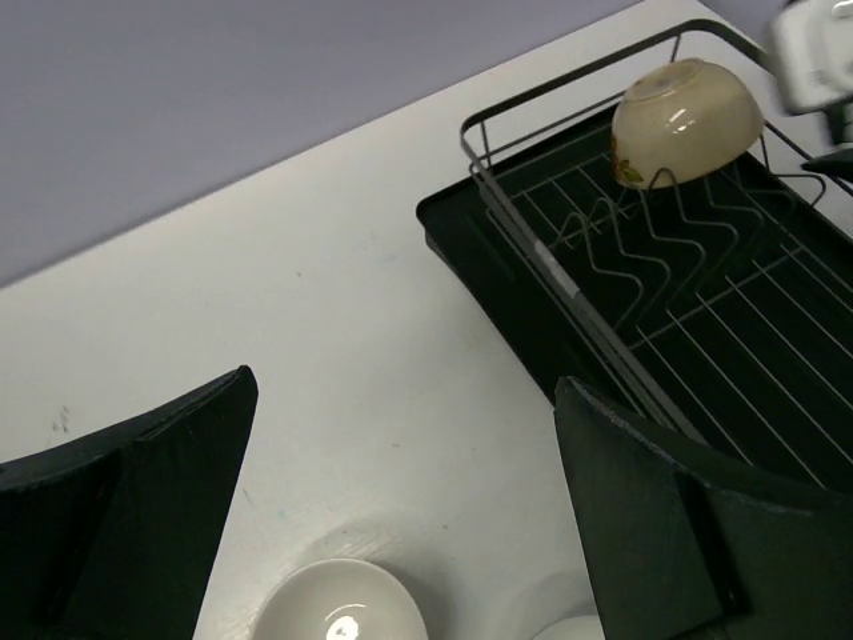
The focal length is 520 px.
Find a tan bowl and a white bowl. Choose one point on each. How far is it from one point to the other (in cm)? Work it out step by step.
Tan bowl: pixel (688, 116), depth: about 38.2 cm
White bowl: pixel (341, 599), depth: about 38.0 cm
Gap in the image plane: about 43.8 cm
Depth gap = 38.2 - 38.0 = 0.2 cm
Distance = sqrt(gap in the image plane^2 + depth gap^2) = sqrt(43.8^2 + 0.2^2) = 43.8 cm
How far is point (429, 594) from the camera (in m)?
0.380
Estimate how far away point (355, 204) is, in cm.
53.9
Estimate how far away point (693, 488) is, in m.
0.073
